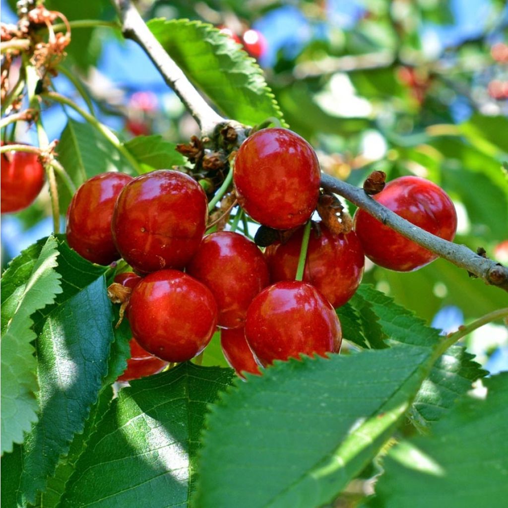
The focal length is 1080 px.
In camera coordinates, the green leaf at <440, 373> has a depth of 238 mm.
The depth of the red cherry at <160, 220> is 218 mm.
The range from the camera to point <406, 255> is 232 mm.
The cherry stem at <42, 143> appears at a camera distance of 268 mm.
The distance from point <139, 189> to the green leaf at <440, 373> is 78 mm.
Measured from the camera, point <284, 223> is 220 mm away.
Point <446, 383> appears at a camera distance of 236 mm.
